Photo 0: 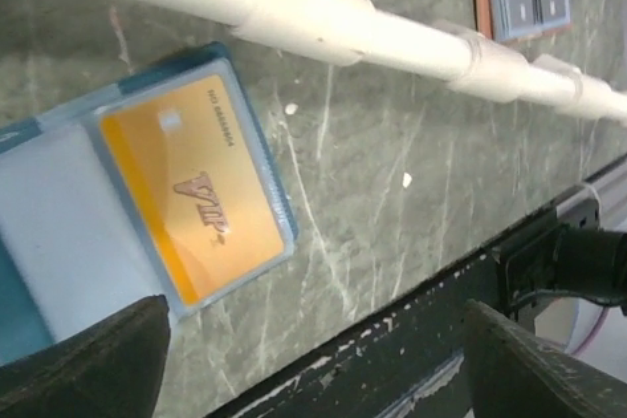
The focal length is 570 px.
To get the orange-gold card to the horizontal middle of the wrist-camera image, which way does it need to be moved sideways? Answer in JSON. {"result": "right"}
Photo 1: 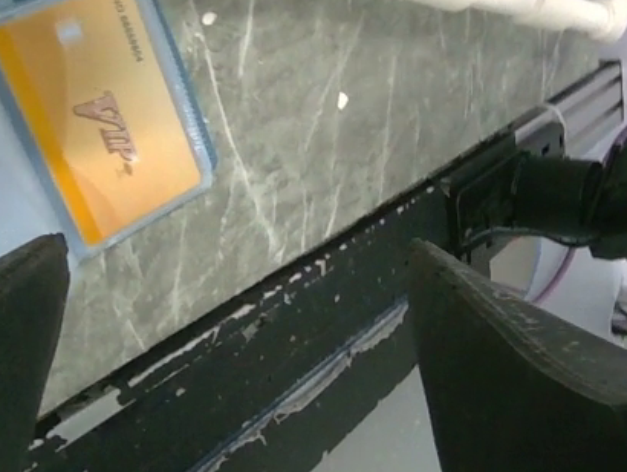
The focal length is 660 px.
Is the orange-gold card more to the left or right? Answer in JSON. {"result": "left"}
